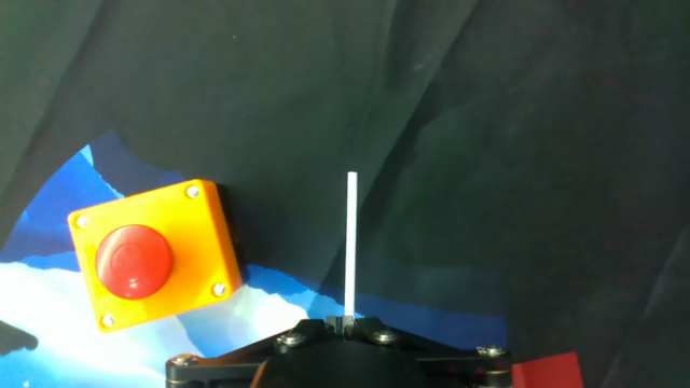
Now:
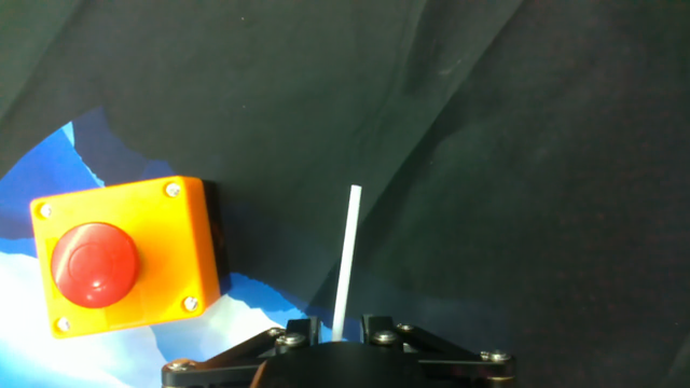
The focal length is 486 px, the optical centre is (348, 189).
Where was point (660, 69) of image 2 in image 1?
[607, 45]
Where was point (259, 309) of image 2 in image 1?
[276, 294]
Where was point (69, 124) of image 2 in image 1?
[87, 147]
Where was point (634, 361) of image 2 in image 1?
[614, 304]
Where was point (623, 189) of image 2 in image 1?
[586, 153]
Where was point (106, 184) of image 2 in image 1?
[127, 196]
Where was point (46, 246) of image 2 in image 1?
[86, 252]
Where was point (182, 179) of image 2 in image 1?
[200, 182]
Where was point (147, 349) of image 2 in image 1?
[178, 342]
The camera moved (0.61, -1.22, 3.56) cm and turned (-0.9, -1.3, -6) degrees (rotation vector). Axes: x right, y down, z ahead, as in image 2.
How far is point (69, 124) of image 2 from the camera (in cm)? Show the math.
Same point in image 1: (87, 147)
Lens distortion: small
With the camera's turn undone = (87, 147) rotated by (0.9, 1.3, 6) degrees = (107, 114)
Shift in x = 107 - 69 = 38 px
Pixels from centre = 107 - 348 = -241 px
Depth = (focal length * move right - pixels from centre * move ahead) / shift = (486 * 0.61 - (-241) * 3.56) / 38 = (296.46 - (-857.96)) / 38 = 1154.42 / 38 = 30.4 cm
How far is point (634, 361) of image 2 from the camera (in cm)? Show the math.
Same point in image 1: (614, 304)
Lens distortion: small
With the camera's turn undone = (614, 304) rotated by (0.9, 1.3, 6) degrees = (614, 325)
Shift in y = 325 - 361 = -36 px
Pixels from centre = 325 - 189 = 136 px
Depth = (focal length * move down - pixels from centre * move ahead) / shift = (486 * (-1.22) - 136 * 3.56) / (-36) = (-592.92 - 484.16) / (-36) = -1077.08 / (-36) = 29.9 cm
